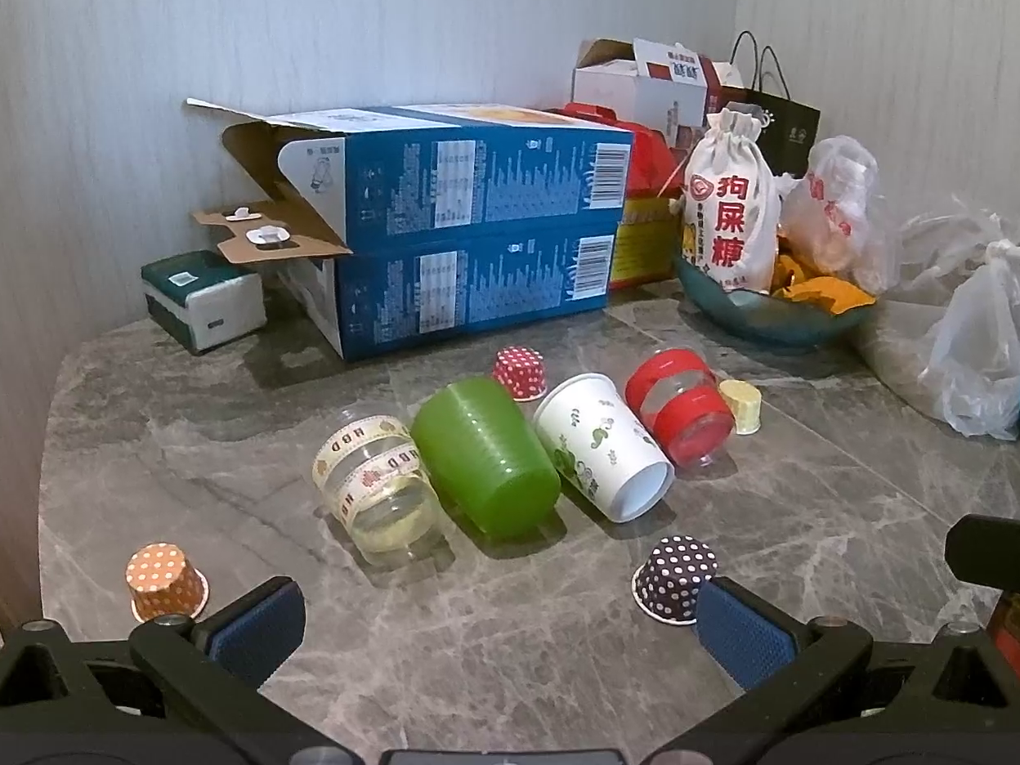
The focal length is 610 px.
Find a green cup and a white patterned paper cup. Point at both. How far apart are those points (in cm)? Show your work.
Green cup: pixel (483, 455), depth ≈ 34.6 cm
White patterned paper cup: pixel (588, 429), depth ≈ 37.2 cm
Difference across the image ≈ 6.5 cm
Depth difference = 37.2 - 34.6 = 2.6 cm
Distance = √(difference across the image² + depth difference²) = √(6.5² + 2.6²) = 7.0 cm
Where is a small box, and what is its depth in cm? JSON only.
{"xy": [206, 300], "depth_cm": 51.9}
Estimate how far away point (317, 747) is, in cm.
6.2
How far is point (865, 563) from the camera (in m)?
0.357
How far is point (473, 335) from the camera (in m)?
0.590
